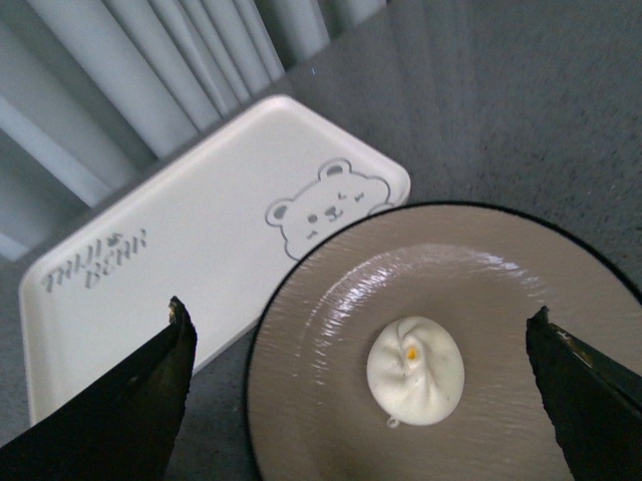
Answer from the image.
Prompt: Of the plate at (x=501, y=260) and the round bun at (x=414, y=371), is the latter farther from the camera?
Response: no

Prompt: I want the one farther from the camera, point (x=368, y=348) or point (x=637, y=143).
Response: It's point (x=637, y=143).

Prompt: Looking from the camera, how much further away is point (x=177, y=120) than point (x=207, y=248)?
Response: I'd say 4.6 inches.

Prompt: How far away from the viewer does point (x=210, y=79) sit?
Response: It's about 19.7 inches away.

